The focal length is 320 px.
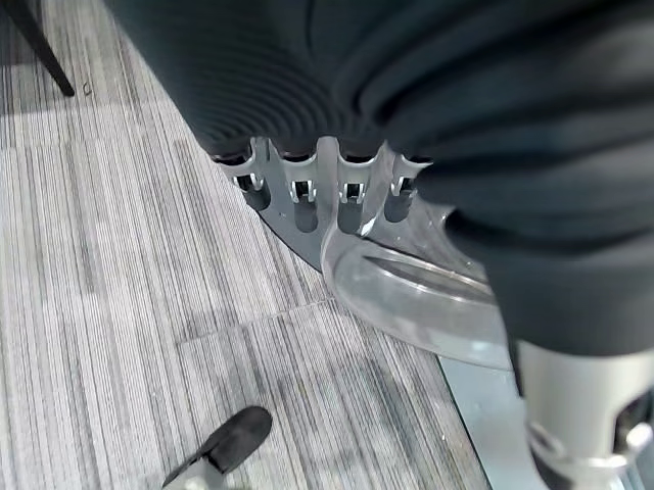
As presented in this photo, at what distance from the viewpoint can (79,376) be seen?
1.524 feet

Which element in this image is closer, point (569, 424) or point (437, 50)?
point (437, 50)

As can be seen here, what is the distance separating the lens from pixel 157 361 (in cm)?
49.6

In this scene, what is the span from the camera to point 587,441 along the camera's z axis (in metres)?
0.073

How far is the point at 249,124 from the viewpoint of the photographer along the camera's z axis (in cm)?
8.3

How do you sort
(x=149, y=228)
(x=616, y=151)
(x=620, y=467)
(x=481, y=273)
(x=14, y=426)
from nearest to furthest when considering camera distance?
1. (x=616, y=151)
2. (x=620, y=467)
3. (x=481, y=273)
4. (x=14, y=426)
5. (x=149, y=228)

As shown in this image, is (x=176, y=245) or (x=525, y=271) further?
(x=176, y=245)

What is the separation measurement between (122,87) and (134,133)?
0.114m

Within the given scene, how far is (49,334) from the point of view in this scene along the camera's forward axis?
47.1cm

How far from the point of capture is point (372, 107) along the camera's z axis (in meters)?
0.069

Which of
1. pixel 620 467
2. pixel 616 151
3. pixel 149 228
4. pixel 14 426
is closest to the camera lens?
pixel 616 151

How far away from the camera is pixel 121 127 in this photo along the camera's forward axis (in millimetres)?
607

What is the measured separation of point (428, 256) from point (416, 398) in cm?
40.6

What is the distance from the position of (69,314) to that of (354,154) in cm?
56.1

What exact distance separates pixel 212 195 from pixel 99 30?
0.452 meters

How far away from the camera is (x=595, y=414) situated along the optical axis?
69mm

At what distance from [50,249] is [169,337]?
0.236 metres

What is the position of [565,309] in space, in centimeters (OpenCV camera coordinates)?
(4.4, 0.9, 6.1)

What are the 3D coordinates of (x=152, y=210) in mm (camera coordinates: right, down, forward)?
(-325, -94, 570)

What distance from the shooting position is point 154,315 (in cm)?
51.4

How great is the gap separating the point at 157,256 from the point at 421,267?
1.526 feet

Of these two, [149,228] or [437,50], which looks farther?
[149,228]

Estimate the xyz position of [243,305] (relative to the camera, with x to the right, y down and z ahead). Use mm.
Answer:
(-158, 74, 554)
